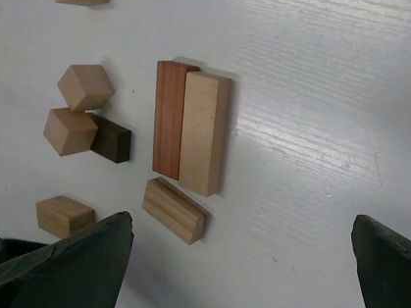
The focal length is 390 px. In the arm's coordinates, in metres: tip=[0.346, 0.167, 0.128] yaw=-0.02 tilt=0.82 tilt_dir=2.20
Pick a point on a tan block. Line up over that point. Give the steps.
Tan block: at (205, 131)
Where the gripper would land: (347, 163)
Gap right in the picture ≈ -0.101 m
Gap up in the picture ≈ 0.014 m
Picture right, in the arm's axes = (cos(yaw), sin(yaw)) = (cos(-0.02), sin(-0.02)) = (1.000, -0.020)
Picture up, in the arm's axes = (-sin(yaw), cos(yaw)) = (0.020, 1.000)
Move = gap right × picture right + gap up × picture up = -0.101 × (1.000, -0.020) + 0.014 × (0.020, 1.000) = (-0.101, 0.016) m
New position = tip + move = (0.346, 0.167) + (-0.101, 0.016) = (0.245, 0.183) m
Distance to move = √((-0.101)² + 0.016²) = 0.102 m
Lined up to begin with (within 0.02 m)? 0.102 ≥ 0.02, so no
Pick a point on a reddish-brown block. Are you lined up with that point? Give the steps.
Reddish-brown block: at (170, 116)
Where the gripper would land: (347, 163)
Gap right in the picture ≈ -0.135 m
Gap up in the picture ≈ 0.023 m
Picture right, in the arm's axes = (cos(yaw), sin(yaw)) = (cos(-0.02), sin(-0.02)) = (1.000, -0.020)
Picture up, in the arm's axes = (-sin(yaw), cos(yaw)) = (0.020, 1.000)
Move = gap right × picture right + gap up × picture up = -0.135 × (1.000, -0.020) + 0.023 × (0.020, 1.000) = (-0.135, 0.026) m
New position = tip + move = (0.346, 0.167) + (-0.135, 0.026) = (0.211, 0.193) m
Distance to move = √((-0.135)² + 0.026²) = 0.137 m
Lined up (within 0.02 m)? 0.137 ≥ 0.02, so no
